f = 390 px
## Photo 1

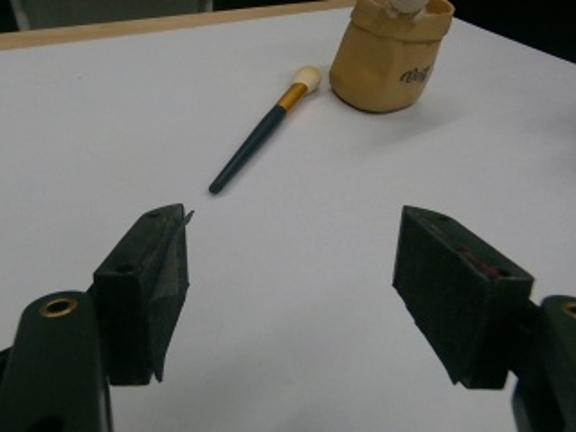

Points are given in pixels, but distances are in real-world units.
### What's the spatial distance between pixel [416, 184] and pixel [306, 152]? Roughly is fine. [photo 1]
approx. 3 inches

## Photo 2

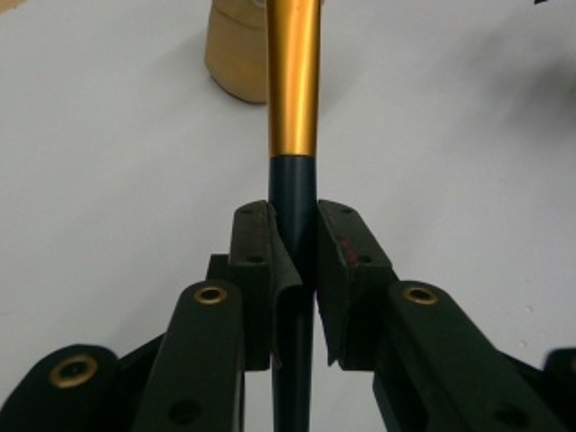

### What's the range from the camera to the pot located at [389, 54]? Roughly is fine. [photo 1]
approx. 12 inches

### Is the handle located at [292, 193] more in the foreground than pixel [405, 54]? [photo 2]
yes

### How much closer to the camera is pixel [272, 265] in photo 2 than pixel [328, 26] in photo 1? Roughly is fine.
16 inches

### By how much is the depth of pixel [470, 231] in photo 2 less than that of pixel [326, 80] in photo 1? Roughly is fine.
4 inches

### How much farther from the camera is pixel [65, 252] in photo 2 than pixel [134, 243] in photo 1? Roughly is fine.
5 inches

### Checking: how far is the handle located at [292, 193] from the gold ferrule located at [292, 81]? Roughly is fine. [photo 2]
approx. 1 inch

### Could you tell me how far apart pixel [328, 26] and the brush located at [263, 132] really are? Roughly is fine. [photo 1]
approx. 12 inches

